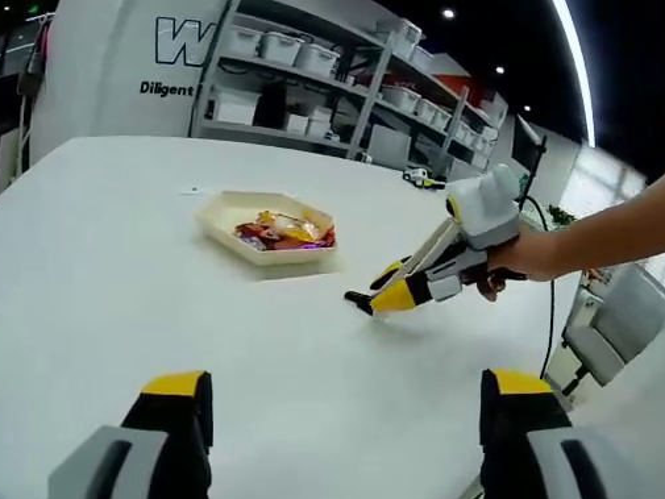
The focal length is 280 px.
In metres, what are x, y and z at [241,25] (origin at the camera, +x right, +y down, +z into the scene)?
(-0.870, -2.065, 1.856)

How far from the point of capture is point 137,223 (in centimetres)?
33.9

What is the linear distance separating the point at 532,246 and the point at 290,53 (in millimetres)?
2288

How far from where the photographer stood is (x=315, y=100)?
2.720 meters

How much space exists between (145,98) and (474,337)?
278.5 cm

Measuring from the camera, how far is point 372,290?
1.227ft

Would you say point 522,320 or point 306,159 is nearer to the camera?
point 522,320

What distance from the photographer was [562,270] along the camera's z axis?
0.232 meters

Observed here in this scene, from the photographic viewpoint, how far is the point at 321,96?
2.729m

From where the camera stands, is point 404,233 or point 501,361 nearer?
point 501,361

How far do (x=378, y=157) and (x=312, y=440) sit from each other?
2810mm

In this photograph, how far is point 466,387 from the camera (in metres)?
0.249

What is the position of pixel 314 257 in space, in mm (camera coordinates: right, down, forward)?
(-24, 10, 370)

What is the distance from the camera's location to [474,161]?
13.734 ft

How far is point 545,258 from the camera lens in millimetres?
235

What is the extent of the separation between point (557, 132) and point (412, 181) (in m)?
5.462

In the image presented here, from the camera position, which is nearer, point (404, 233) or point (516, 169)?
point (404, 233)

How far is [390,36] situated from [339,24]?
59.2 cm

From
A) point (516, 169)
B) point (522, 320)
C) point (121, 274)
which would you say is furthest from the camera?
point (516, 169)

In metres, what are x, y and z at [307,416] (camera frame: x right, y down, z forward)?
(-0.021, 0.128, 0.186)

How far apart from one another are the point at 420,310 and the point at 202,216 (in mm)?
322

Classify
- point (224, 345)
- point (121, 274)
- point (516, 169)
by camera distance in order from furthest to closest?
1. point (516, 169)
2. point (121, 274)
3. point (224, 345)

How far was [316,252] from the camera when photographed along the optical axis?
0.362 m
